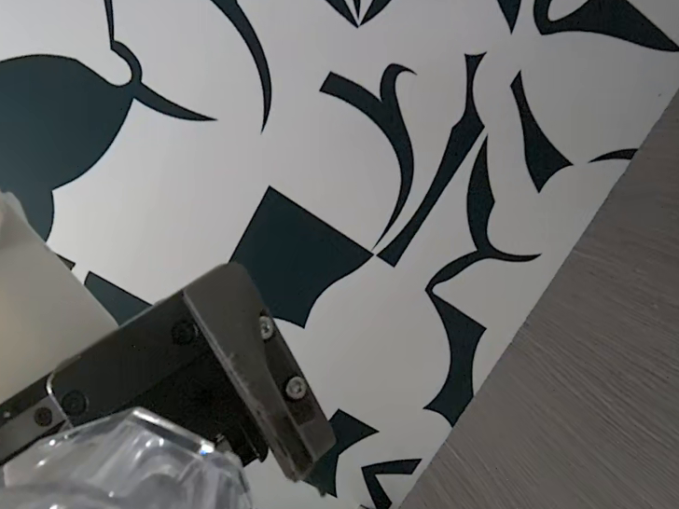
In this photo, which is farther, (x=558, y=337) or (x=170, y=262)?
(x=170, y=262)

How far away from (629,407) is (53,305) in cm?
44.6

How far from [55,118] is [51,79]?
0.033 m

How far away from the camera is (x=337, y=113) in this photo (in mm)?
665

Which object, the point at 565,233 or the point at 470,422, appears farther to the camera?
the point at 565,233

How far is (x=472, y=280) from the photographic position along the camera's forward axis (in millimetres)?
732

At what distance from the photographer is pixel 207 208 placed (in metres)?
0.654

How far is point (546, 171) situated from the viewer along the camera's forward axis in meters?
0.723

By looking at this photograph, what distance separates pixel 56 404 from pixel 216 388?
1.97 inches

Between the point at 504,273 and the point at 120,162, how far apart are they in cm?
43.3

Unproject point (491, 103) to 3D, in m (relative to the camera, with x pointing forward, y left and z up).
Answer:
(0.697, -0.154, 0.139)

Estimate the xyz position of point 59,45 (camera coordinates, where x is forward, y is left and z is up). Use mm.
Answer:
(599, 263, 178)

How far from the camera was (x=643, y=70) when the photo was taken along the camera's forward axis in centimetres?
72.4

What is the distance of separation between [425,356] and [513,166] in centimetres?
21.8

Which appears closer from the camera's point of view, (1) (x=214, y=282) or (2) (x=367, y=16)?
(1) (x=214, y=282)

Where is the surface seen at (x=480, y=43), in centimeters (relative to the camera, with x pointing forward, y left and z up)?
(68.3, -13.7, 19.1)

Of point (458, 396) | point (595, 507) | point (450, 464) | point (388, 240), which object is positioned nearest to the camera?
point (595, 507)

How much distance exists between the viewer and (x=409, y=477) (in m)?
0.769

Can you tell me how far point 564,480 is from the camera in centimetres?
50.9

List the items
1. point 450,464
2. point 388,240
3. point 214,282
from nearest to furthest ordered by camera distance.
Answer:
point 214,282, point 450,464, point 388,240

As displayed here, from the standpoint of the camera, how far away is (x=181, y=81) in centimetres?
62.7

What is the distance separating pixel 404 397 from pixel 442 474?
11.2cm

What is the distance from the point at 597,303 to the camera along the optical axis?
0.593 meters
